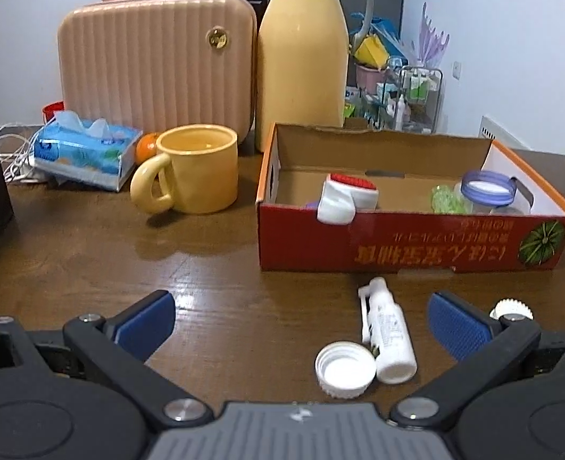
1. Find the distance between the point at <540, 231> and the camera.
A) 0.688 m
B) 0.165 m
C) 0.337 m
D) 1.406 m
C
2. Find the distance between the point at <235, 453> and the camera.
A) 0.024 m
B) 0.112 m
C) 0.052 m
C
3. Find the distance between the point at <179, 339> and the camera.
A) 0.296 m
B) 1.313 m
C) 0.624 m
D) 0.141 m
A
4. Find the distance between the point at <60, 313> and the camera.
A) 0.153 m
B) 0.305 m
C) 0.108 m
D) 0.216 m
B
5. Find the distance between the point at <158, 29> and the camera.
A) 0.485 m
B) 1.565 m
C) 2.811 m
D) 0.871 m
A
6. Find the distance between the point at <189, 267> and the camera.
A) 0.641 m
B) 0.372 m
B
